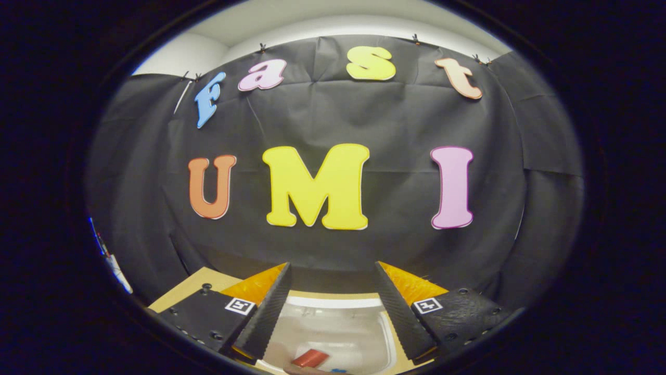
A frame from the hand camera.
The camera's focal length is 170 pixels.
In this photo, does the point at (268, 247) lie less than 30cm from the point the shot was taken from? no
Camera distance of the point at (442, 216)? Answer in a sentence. Its depth is about 46.3cm.
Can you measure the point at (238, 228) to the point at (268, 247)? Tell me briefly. Around 14.9cm, point to point.
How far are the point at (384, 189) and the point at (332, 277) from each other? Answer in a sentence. It comes to 41.6cm.
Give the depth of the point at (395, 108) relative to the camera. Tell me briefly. Depth: 47.9cm.
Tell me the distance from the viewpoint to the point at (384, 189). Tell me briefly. Estimated at 50.7cm.
